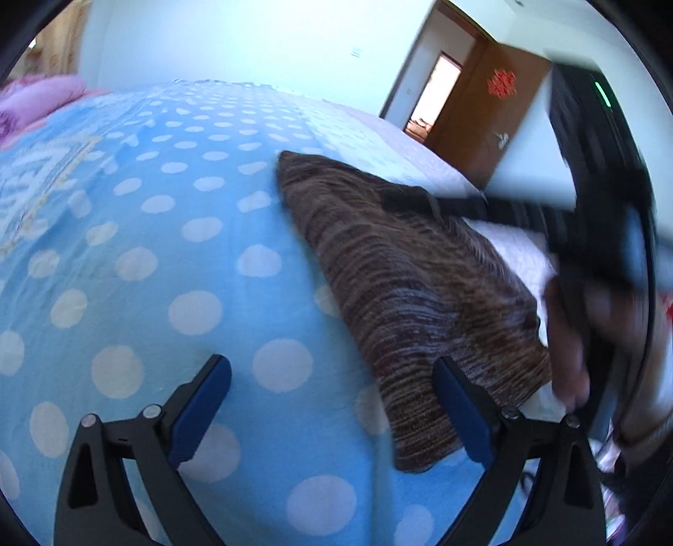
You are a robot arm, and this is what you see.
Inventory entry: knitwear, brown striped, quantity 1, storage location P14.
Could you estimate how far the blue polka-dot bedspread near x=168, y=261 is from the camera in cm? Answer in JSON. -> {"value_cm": 14.3}
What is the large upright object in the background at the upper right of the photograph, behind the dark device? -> It is a brown door with a red decoration on it.
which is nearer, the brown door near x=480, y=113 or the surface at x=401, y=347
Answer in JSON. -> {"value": "surface at x=401, y=347"}
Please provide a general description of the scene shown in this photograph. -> The photograph shows a bedroom in which a brown striped knitted textile lies on a bed covered with blue and white polka-dot fabric. A hand holding a dark device is visible at the right, and two gripper jaws appear in the foreground. Pale walls and a brown door are in the background.
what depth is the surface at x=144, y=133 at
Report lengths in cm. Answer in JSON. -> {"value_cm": 25.2}
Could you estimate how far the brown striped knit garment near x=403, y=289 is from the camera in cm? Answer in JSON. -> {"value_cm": 13.9}
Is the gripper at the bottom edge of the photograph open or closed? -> The gripper is open, with its two jaws held apart.
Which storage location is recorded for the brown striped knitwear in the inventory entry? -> Storage location P14.
